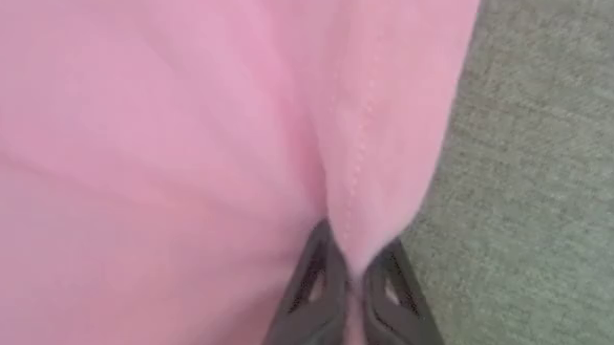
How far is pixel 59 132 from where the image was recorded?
0.102 meters

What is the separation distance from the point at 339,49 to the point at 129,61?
40 mm

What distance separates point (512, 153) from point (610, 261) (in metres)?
0.027

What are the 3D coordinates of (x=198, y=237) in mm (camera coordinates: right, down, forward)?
(-20, 12, 100)

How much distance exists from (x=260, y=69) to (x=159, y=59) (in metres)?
0.020

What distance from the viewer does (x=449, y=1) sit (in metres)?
0.093

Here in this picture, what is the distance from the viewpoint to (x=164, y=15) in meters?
0.100

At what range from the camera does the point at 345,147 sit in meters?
0.094

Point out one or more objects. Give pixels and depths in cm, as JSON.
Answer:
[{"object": "hem", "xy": [397, 73], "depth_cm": 9.3}]

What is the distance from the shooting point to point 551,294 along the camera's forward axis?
9.1cm

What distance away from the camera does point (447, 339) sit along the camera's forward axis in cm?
9.2

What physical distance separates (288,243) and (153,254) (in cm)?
2.6

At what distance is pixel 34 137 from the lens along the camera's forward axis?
0.103 metres

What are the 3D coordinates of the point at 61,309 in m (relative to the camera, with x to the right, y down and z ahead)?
(-0.047, 0.027, 0.102)

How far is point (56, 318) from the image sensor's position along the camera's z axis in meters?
0.102
